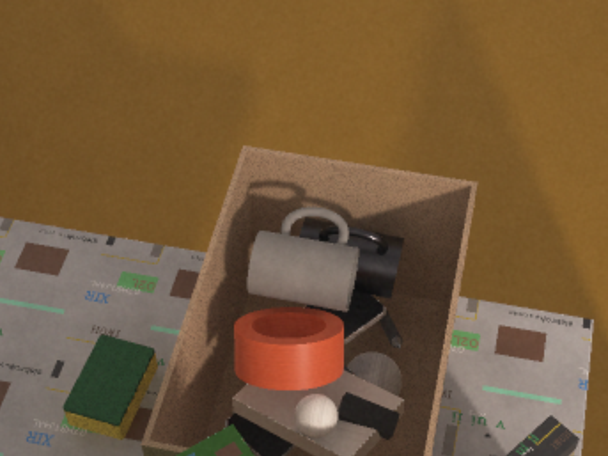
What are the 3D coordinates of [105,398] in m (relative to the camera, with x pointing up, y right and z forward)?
(-0.190, -0.222, 1.279)

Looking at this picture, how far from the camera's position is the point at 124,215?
8.147 feet

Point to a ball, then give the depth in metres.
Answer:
(316, 416), 1.101 metres

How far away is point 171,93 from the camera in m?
2.719

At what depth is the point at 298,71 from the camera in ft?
9.058

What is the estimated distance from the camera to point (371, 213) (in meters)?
1.304

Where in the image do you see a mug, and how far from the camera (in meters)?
(304,265), 1.181 meters

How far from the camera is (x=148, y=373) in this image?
1316 mm

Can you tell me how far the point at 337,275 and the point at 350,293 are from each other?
6.4cm

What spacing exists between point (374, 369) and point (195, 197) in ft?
4.292

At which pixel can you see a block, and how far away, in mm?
[367,414], 1139 mm

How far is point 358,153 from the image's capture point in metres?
2.592

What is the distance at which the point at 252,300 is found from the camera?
4.612 ft

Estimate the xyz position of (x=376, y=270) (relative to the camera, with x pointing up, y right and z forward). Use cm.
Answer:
(-4.7, 8.0, 125.2)

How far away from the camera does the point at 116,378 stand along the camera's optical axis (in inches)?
51.00
